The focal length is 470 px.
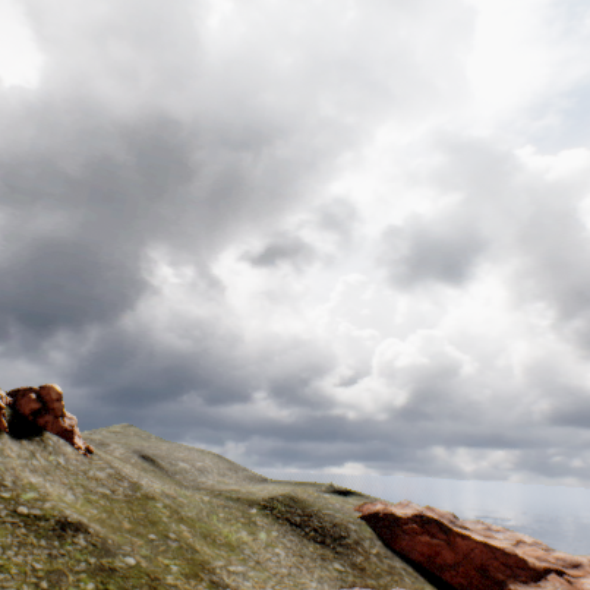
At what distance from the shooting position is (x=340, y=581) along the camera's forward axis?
60639mm

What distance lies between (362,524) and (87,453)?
42.5 meters

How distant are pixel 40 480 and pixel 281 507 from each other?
34738 millimetres

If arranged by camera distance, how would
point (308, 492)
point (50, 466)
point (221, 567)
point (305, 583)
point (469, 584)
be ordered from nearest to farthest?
point (221, 567) < point (305, 583) < point (50, 466) < point (469, 584) < point (308, 492)

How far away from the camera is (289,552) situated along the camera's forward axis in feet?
208

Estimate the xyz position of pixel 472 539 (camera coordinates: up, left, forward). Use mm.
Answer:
(-34268, -24504, 74919)

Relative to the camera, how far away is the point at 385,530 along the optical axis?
77.5m

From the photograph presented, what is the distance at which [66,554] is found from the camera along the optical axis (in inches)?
1842

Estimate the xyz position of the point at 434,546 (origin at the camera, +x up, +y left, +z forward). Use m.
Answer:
(-35.64, -19.24, 75.15)

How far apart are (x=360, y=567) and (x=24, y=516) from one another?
41064 millimetres

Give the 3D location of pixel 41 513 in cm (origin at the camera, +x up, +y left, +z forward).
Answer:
(-2304, 2736, 5094)

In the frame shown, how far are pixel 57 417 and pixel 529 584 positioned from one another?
233 ft

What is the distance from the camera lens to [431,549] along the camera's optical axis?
75.0m

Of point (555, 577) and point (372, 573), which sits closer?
point (372, 573)

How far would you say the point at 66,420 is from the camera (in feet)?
242

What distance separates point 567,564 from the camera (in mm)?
80014

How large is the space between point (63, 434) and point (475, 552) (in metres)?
62.4

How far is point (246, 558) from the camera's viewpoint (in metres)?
58.6

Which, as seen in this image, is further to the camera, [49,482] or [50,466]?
[50,466]

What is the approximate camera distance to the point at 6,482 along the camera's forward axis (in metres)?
53.4

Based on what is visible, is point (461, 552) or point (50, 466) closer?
point (50, 466)

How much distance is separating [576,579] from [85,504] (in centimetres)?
6919

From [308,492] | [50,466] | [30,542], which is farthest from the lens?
[308,492]
